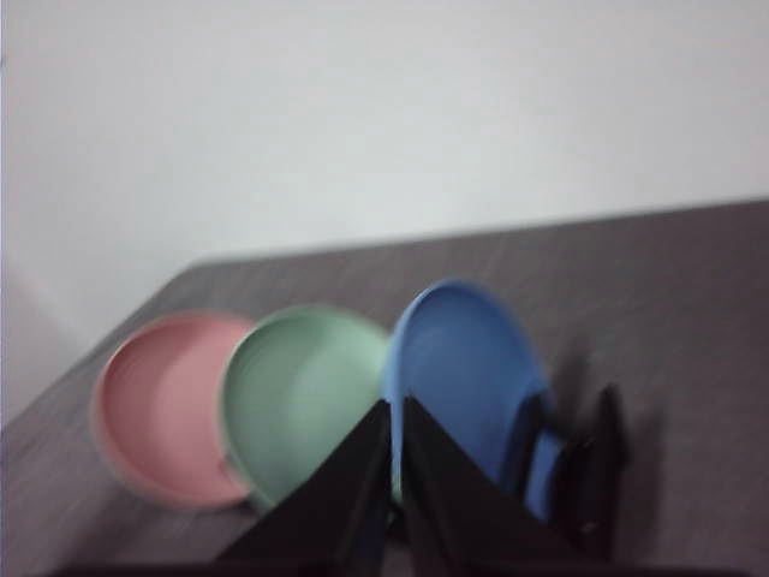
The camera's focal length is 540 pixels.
Projected onto the approach axis, the distance from the fingertips to the blue plate @ 463,360 comes to 0.247 m.
The lateral correction needed for the blue plate @ 463,360 is to the right.
